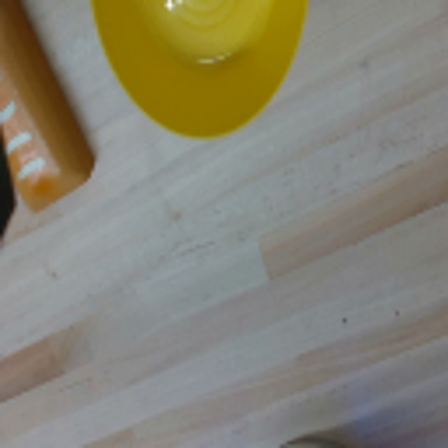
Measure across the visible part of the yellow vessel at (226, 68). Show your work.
True span ≈ 10.3 cm
Endpoints: (113, 68), (288, 68)
Apparent span = 288 - 113 = 175 px
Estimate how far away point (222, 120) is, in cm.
26.5
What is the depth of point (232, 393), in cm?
40.7
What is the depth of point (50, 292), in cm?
36.4
